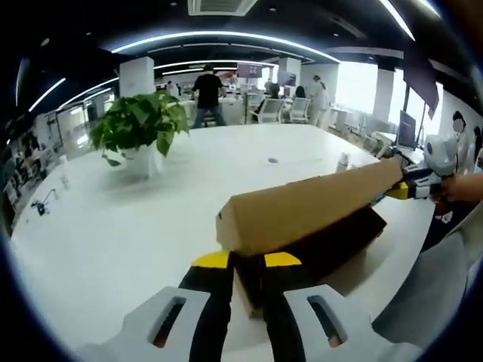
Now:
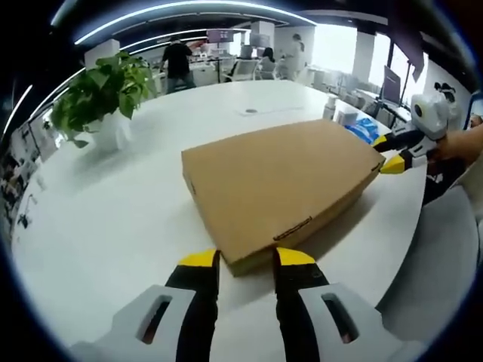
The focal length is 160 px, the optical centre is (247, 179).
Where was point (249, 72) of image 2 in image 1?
[275, 110]
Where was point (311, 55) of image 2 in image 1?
[334, 94]
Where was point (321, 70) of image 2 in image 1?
[344, 110]
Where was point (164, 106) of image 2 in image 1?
[195, 142]
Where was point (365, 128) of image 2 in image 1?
hidden
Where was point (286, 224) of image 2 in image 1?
hidden
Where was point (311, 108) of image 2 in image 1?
[328, 160]
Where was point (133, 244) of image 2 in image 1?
[161, 266]
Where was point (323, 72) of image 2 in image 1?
[345, 112]
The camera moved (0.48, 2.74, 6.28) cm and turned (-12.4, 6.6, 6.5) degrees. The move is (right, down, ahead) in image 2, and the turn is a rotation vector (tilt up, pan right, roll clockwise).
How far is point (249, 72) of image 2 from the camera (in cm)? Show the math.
Same point in image 1: (275, 110)
Lens distortion: too large to triangulate
Estimated depth ~ 226.6 cm
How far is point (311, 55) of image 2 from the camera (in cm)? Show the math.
Same point in image 1: (334, 94)
Lens distortion: too large to triangulate
Estimated depth ~ 375.1 cm
